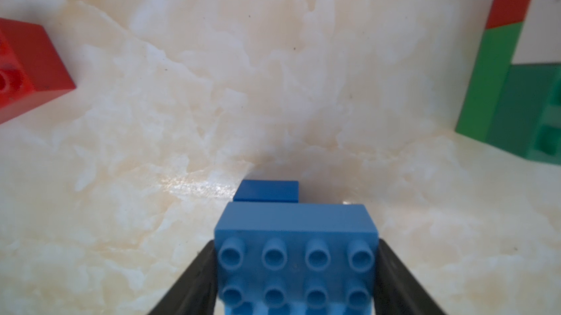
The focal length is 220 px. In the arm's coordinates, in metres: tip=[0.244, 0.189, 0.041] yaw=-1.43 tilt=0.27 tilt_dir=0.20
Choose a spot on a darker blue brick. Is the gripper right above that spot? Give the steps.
Darker blue brick: pixel (266, 191)
Spot straight below the gripper: (297, 257)
Error right in the image: about -0.015 m
Error up in the image: about 0.019 m
Image right, in the arm's axes = (cos(yaw), sin(yaw)) = (cos(-1.43), sin(-1.43)) = (0.140, -0.990)
Image up, in the arm's axes = (-sin(yaw), cos(yaw)) = (0.990, 0.140)
Move = error right * image right + error up * image up = -0.015 * (0.140, -0.990) + 0.019 * (0.990, 0.140) = (0.017, 0.018) m
Goal = tip + move = (0.244, 0.189) + (0.017, 0.018) = (0.261, 0.207) m
Length of the move = sqrt(0.017^2 + 0.018^2) = 0.025 m
Lined up (within 0.02 m)? 0.025 >= 0.02, so no
